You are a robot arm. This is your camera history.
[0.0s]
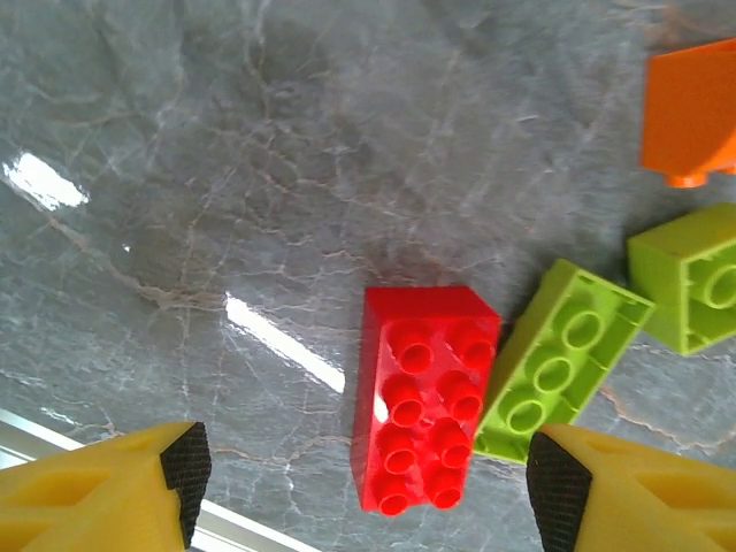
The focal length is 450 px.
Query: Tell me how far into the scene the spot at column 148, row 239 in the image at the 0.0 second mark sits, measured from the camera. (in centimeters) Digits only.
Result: 10.8
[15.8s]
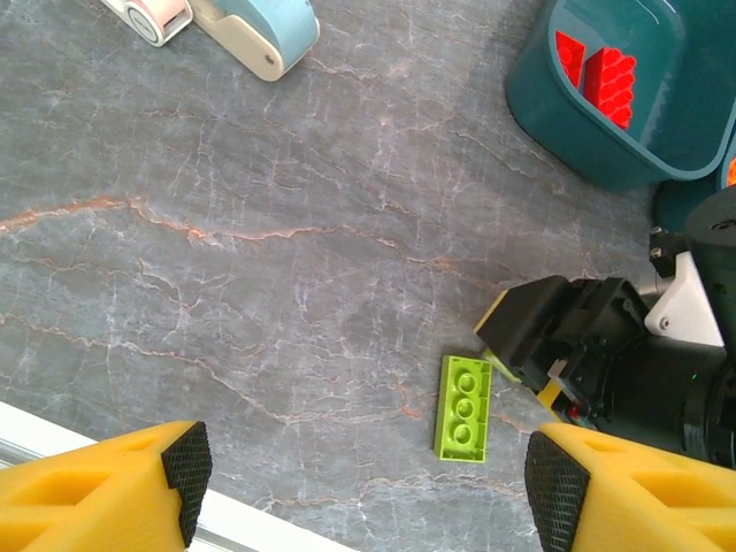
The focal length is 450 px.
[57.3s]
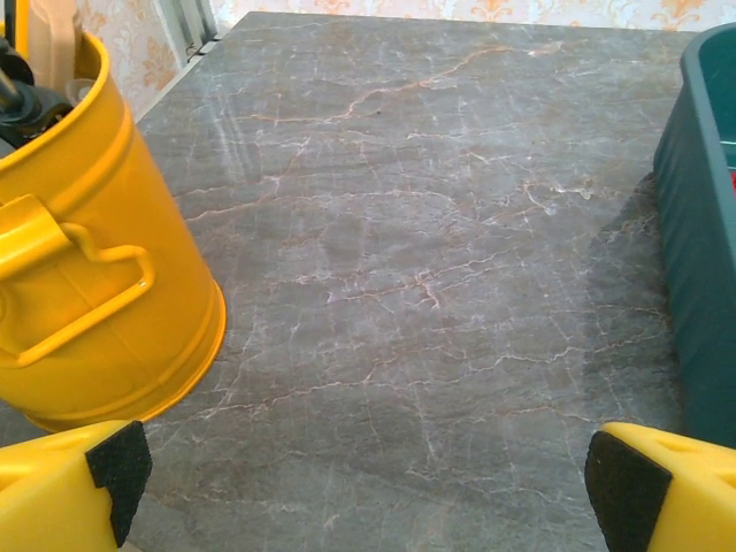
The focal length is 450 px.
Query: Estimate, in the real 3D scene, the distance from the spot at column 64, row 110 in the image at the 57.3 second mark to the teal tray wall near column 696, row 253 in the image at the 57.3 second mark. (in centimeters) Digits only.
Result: 20.2
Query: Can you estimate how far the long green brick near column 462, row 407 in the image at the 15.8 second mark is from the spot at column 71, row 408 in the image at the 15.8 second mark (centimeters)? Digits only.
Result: 22.4
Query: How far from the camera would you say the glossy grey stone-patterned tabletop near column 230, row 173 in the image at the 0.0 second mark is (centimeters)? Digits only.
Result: 10.6
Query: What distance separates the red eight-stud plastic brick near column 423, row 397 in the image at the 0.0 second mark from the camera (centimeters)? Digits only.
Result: 11.9
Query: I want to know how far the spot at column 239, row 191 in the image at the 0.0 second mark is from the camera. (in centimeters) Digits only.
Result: 10.8
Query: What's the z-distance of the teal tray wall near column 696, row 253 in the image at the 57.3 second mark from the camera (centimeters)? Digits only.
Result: 16.0
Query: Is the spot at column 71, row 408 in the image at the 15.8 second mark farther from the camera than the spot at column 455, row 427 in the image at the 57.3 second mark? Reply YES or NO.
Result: YES
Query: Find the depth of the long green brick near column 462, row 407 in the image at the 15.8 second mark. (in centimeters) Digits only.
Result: 29.2
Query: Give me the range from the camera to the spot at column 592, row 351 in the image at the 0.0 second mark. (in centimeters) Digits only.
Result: 14.0
